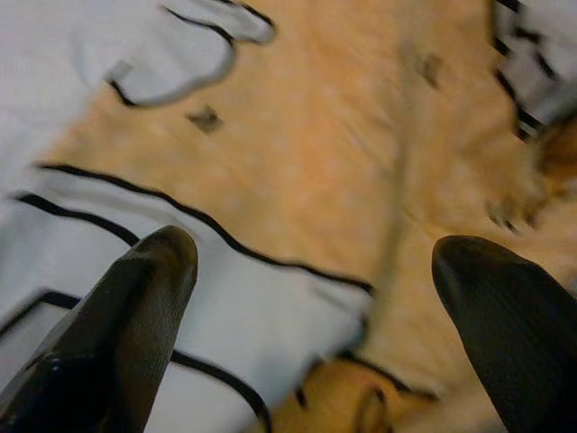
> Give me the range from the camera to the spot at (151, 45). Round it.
23 cm
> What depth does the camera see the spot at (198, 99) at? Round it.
23 cm
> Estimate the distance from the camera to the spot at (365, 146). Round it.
24 cm
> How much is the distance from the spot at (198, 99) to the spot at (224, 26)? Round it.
5 cm
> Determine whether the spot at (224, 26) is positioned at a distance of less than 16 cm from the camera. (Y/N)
N
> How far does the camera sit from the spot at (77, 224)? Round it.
20 cm
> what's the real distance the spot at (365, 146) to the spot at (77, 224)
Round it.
18 cm
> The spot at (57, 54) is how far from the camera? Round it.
25 cm
